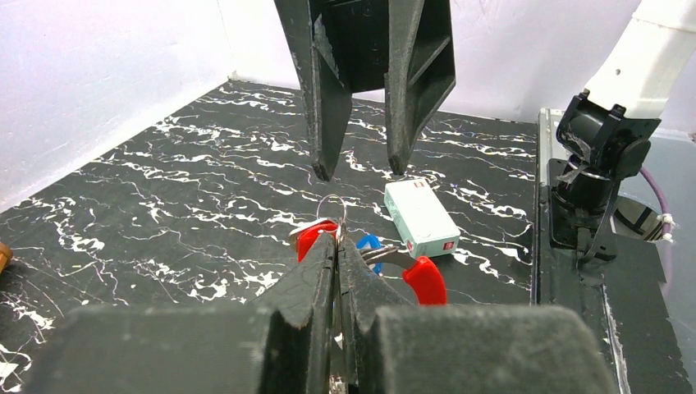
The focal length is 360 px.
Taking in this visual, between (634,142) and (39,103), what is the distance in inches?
31.70

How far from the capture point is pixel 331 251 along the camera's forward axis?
0.124m

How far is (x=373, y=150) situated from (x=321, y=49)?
0.452 m

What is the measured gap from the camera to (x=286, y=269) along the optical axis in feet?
1.357

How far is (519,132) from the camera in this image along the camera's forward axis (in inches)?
25.46

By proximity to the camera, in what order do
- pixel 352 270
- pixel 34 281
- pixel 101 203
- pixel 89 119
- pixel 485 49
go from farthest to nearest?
1. pixel 485 49
2. pixel 89 119
3. pixel 101 203
4. pixel 34 281
5. pixel 352 270

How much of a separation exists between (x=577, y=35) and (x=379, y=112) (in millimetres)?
365

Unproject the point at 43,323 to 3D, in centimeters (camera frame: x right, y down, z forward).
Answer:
(-31.0, 12.8, 36.5)

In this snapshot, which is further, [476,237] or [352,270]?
[476,237]

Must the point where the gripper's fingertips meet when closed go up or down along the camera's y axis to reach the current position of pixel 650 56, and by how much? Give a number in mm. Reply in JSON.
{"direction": "up", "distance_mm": 159}

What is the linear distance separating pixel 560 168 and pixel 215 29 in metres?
0.775

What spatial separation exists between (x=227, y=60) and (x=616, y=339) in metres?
0.910

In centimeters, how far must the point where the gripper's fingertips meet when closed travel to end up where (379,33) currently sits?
11.2

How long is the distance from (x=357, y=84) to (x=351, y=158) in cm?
38.4

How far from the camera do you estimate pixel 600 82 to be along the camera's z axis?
38.9cm

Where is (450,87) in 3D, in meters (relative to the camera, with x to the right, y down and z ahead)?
(0.057, -0.059, 0.184)

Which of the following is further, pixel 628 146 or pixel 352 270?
pixel 628 146

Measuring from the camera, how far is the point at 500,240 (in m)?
0.440

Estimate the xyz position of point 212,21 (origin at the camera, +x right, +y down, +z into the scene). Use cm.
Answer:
(-29.8, -41.2, 81.1)

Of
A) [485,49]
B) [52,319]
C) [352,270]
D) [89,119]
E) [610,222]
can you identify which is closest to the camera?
[352,270]

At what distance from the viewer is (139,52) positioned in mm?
666

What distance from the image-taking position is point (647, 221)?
1.510 ft

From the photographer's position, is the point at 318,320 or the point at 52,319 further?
the point at 52,319

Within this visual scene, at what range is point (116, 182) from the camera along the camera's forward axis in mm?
558

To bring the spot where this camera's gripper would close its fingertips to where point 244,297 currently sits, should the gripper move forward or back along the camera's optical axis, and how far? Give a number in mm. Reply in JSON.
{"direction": "forward", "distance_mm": 236}

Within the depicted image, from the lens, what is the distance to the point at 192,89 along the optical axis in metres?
0.796

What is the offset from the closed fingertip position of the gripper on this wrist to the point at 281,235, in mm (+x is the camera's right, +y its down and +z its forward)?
(-75, 28, 307)
